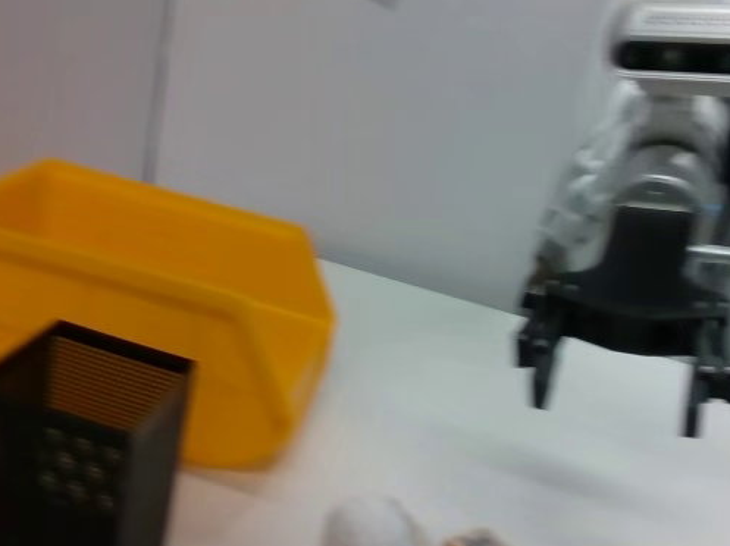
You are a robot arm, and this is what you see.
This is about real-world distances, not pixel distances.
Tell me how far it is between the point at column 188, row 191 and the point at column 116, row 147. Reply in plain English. Looks like 10.5 cm.
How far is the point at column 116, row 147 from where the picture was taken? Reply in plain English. Around 83.3 cm.
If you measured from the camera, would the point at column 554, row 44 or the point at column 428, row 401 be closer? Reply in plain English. The point at column 428, row 401, it seems.
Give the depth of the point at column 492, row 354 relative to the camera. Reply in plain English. 77.0 cm.
